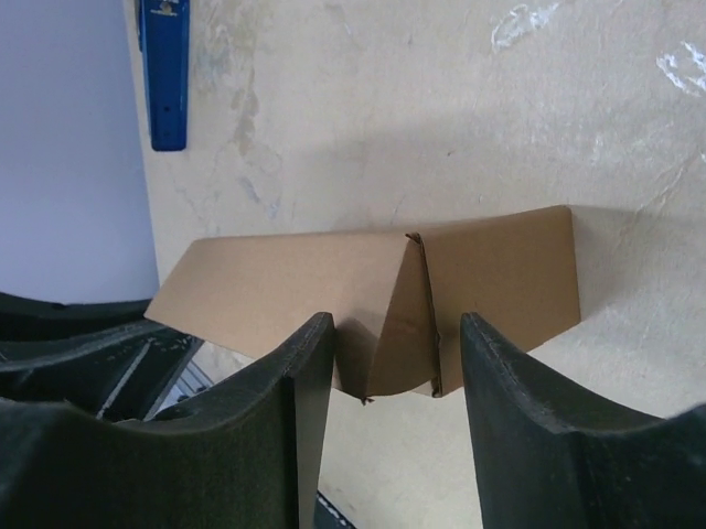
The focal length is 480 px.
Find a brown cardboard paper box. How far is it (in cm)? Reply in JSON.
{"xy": [395, 283], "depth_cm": 14.6}
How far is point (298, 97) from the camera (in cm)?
32.8
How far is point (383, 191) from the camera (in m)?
0.285
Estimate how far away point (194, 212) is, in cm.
51.1
